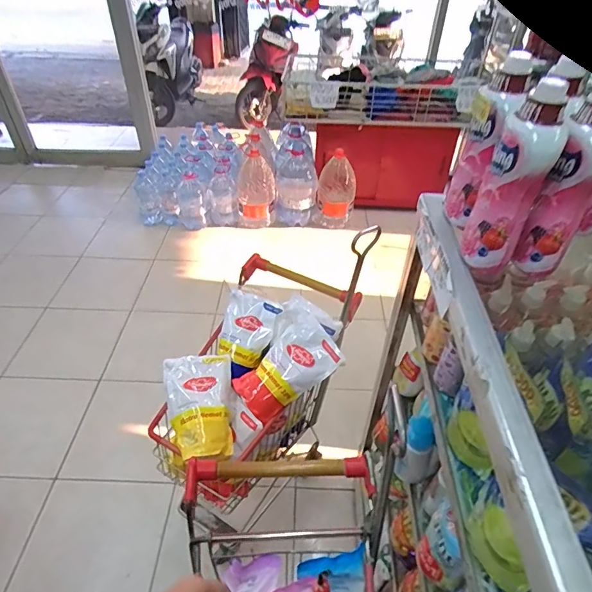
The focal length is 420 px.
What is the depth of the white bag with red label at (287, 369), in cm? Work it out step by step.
Opposite edges: (244, 404), (328, 333)
Actual span ~ 25.3 cm
Apparent span = sqrt((328 - 244)**2 + (404 - 333)**2) = 110 px
Depth = focal length * actual span / apparent span = 420 * 25.3 / 110 = 96.6 cm
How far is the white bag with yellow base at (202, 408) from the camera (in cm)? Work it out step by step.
Opposite edges: (195, 356), (202, 457)
Actual span ~ 22.9 cm
Apparent span = sqrt((202 - 195)**2 + (457 - 356)**2) = 101 px
Depth = focal length * actual span / apparent span = 420 * 22.9 / 101 = 95.2 cm
